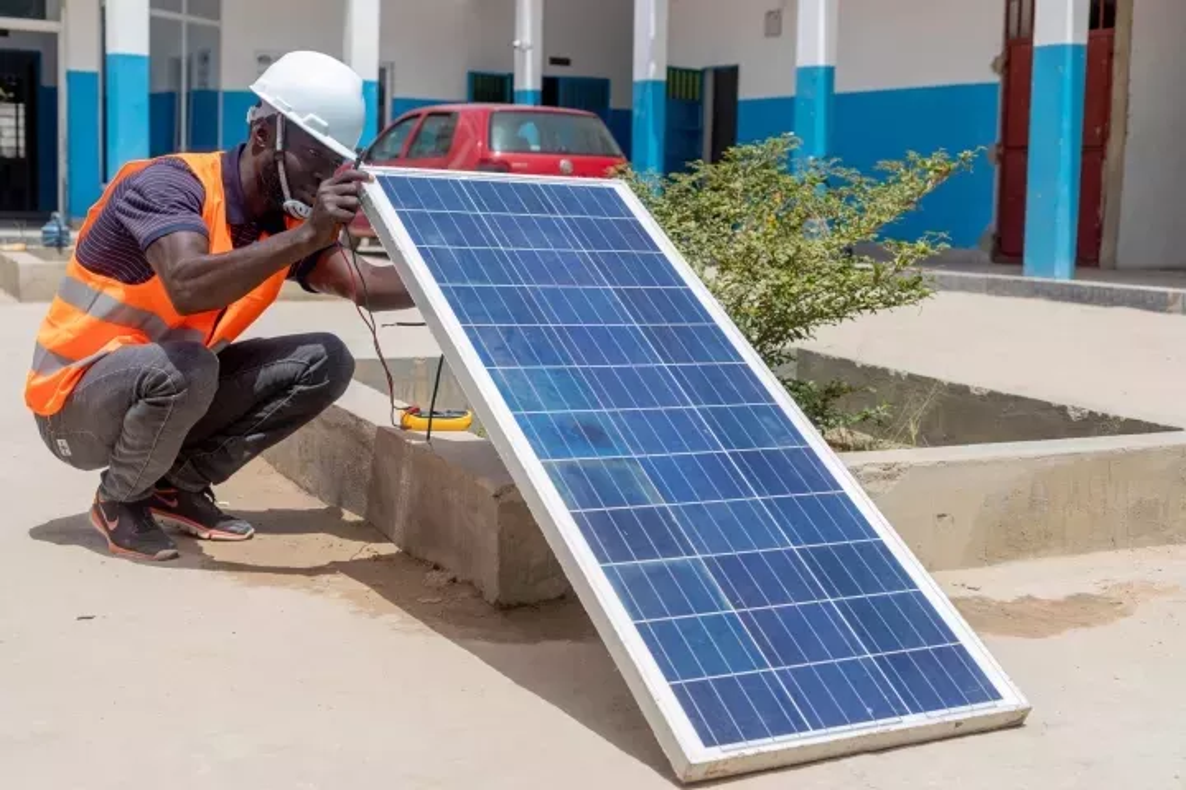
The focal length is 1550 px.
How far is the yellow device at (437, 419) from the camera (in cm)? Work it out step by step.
Edge pixels: (399, 417), (472, 422)
Physical size ≈ 22.9 cm
Apparent size = sqrt((472 - 399)^2 + (422 - 417)^2) = 73 px
Distance = focal length * physical size / apparent size = 1550 * 22.9 / 73 = 486.2 cm
